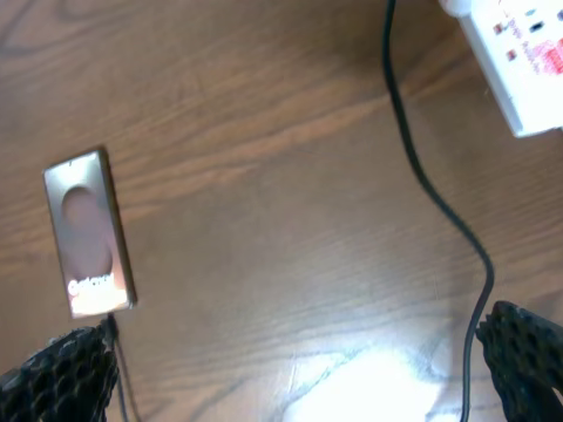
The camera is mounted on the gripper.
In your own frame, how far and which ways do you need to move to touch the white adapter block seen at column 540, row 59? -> It needs 18.4 cm to the right, 5.7 cm up and 21.9 cm forward.
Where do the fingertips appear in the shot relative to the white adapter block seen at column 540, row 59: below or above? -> In the shot, the fingertips are below the white adapter block seen at column 540, row 59.
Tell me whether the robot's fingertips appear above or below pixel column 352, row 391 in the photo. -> In the photo, the robot's fingertips are above pixel column 352, row 391.
